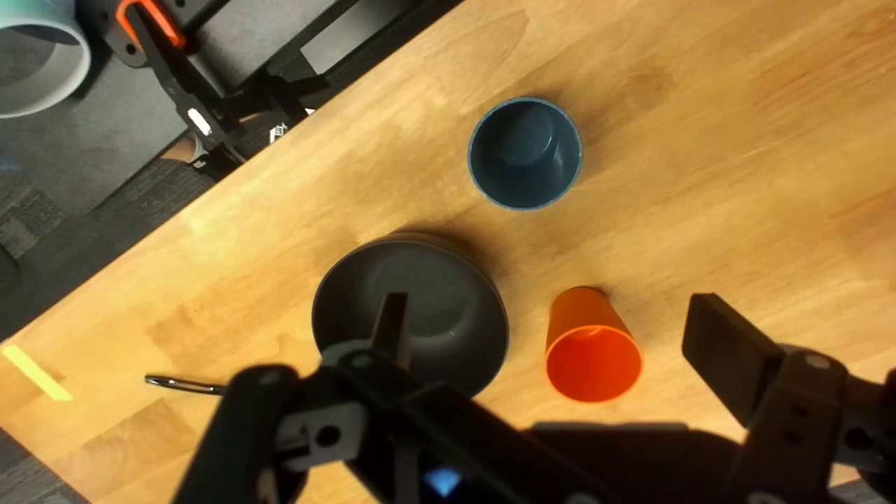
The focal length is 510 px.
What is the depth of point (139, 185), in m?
1.310
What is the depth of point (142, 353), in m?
0.567
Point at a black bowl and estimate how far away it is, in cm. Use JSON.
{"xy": [409, 263], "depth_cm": 48.1}
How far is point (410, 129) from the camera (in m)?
0.432
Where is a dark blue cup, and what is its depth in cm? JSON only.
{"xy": [523, 155], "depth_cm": 43.0}
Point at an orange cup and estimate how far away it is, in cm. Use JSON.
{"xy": [592, 354], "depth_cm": 47.1}
